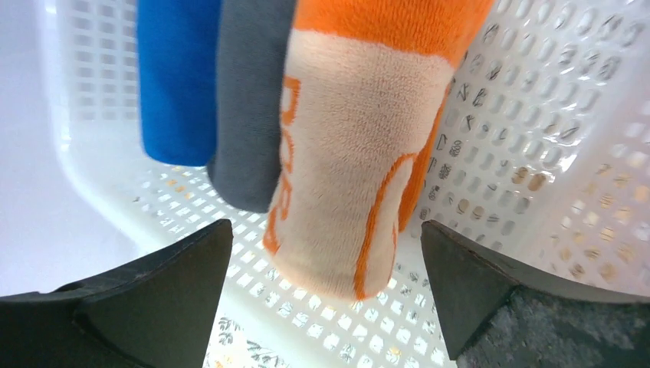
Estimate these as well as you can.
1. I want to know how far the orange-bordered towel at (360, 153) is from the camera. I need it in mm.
Maybe 142mm.
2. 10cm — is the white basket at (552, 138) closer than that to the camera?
no
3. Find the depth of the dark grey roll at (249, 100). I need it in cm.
It's roughly 18.6cm from the lens.
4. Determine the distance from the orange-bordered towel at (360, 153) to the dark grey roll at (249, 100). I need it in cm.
Approximately 8.0cm.
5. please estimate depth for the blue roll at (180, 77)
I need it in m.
I'd estimate 0.209m.
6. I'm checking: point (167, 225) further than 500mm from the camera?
no
